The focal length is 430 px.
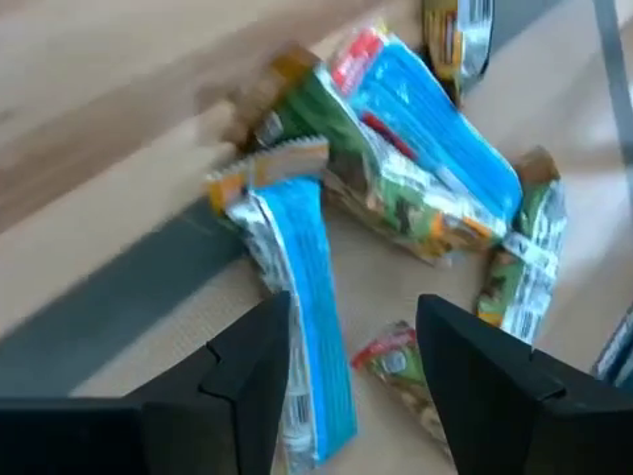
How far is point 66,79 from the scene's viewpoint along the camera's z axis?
12.0 cm

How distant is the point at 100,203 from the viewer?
5.02 inches

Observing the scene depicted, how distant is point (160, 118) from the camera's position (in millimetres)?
134

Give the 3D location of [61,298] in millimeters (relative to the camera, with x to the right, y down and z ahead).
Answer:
(-74, 18, 125)

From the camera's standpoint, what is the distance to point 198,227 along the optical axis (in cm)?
14.4

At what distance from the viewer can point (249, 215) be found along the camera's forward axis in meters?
0.13

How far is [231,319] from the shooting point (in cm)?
15.4

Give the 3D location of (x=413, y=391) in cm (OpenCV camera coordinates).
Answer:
(4.0, 6.3, 17.5)

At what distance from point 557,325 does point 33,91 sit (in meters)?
0.30

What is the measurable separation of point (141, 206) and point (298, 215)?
4.9 cm

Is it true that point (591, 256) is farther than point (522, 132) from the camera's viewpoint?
Yes

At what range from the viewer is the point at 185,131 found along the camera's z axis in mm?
138

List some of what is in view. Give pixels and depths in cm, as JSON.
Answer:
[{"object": "blue bar", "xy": [309, 276], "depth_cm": 13.4}]

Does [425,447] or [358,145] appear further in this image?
[425,447]

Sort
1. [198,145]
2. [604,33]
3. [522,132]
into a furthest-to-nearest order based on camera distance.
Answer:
1. [604,33]
2. [522,132]
3. [198,145]

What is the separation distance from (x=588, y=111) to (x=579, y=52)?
38mm

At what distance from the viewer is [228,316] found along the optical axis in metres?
0.15

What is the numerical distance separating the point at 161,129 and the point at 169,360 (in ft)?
0.25
